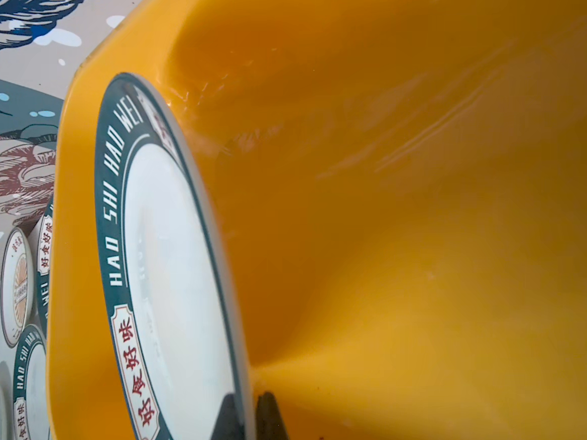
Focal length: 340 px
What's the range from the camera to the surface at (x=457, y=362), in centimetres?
13.8 cm.
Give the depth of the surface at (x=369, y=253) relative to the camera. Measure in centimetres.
16.0 cm.
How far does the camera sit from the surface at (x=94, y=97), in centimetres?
22.3 cm.
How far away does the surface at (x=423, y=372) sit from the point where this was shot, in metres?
0.145 m.
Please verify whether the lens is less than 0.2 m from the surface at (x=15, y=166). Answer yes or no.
No.
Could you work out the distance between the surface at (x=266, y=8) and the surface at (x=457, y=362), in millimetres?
166 mm.
